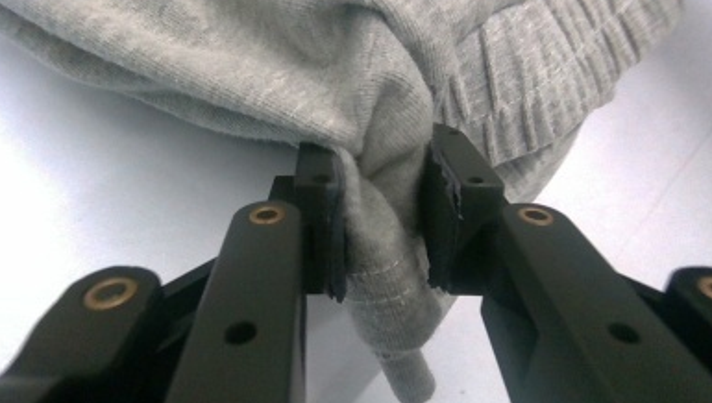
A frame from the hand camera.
The picture puts the garment at (267, 56) at a depth of 95mm.
The scene depth at the spot at (167, 45) is 89mm.
The spot at (67, 37) is at a depth of 87mm.
